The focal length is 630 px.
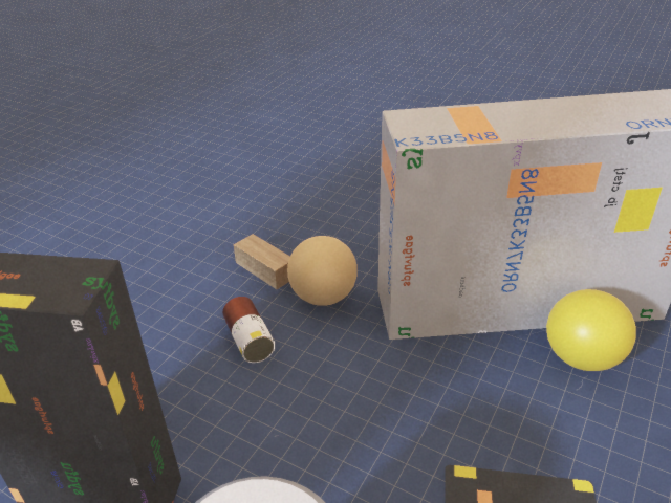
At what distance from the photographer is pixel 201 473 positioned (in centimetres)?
39.7

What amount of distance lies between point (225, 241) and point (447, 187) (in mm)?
259

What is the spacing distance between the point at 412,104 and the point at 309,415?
1.705 feet

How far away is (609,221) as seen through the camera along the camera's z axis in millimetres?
441

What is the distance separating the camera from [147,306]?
526 mm

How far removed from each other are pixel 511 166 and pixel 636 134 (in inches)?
3.03

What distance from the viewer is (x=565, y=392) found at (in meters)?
0.447

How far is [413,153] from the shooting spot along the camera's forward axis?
1.293 feet

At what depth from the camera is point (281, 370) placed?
46.6cm

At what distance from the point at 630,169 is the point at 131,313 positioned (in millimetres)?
320

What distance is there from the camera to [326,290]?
0.491 meters

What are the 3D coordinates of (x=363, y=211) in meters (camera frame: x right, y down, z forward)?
(0.027, -0.040, 0.635)

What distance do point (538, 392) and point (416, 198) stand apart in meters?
0.162

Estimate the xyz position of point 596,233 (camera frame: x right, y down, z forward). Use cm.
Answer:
(17.8, -1.3, 44.6)

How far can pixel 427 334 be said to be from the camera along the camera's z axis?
49.0 centimetres

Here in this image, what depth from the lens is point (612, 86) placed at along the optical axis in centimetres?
86.0

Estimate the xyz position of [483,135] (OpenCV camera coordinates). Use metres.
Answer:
(0.093, -0.073, 0.403)

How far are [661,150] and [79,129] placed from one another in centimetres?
67.7
